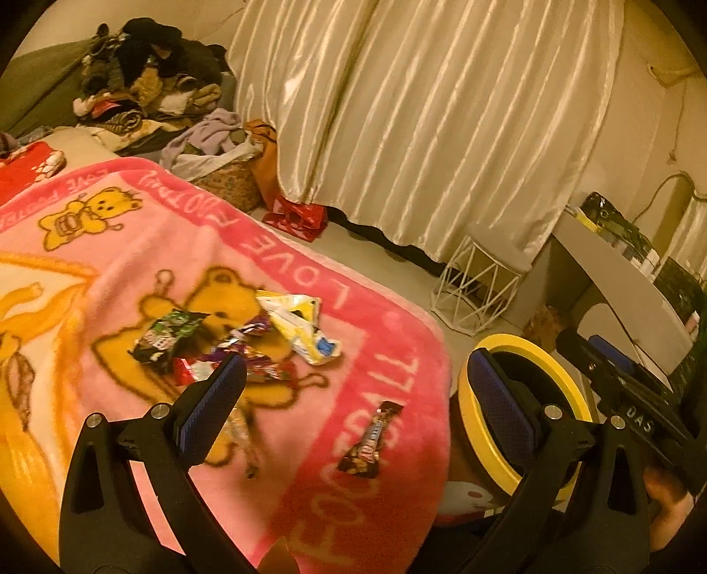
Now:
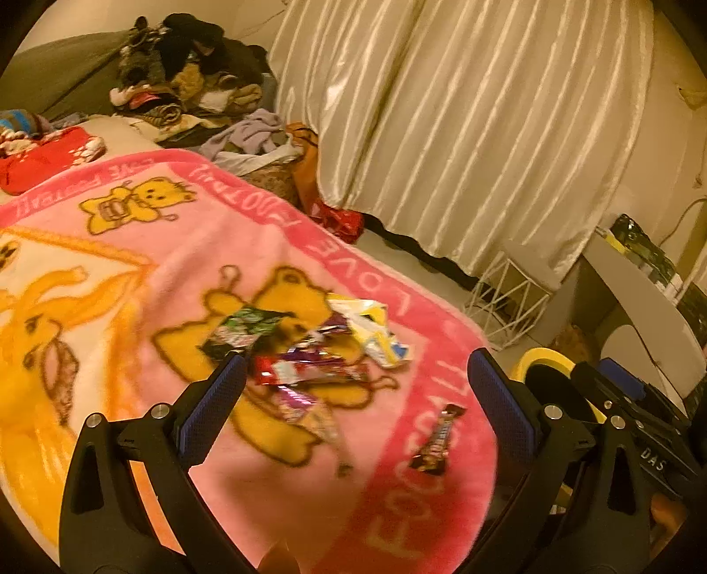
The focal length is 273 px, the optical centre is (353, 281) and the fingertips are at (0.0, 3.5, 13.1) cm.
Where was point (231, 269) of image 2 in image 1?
[166, 273]
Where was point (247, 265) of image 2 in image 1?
[181, 268]
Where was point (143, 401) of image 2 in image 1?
[83, 405]
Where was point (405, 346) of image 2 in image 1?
[333, 341]
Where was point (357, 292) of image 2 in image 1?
[290, 288]
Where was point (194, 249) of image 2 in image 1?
[132, 256]
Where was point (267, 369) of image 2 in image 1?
[186, 370]
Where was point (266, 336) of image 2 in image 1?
[188, 338]
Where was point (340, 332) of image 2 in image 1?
[262, 330]
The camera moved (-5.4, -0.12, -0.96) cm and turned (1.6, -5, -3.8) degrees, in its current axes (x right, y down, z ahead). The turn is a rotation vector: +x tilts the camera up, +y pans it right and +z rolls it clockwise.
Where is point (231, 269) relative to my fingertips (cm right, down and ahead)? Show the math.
Match in image 1: (166, 273)
Lens distortion: too large to triangulate
Estimated depth ≈ 29.2 cm
Right of the camera ≈ -14.0 cm
Down from the camera ≈ -1.4 cm
Offset = (right, down, depth) − fingertips = (-14.0, -1.4, 29.2) − (0.0, 3.5, 13.1) = (-14.0, -4.9, 16.1) cm
Between the fingers? no
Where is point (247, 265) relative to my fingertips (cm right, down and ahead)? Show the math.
Match in image 1: (181, 268)
Lens distortion: too large to triangulate
Estimated depth ≈ 30.4 cm
Right of the camera ≈ -12.5 cm
Down from the camera ≈ -1.8 cm
Offset = (right, down, depth) − fingertips = (-12.5, -1.8, 30.4) − (0.0, 3.5, 13.1) = (-12.5, -5.3, 17.3) cm
Between the fingers? no
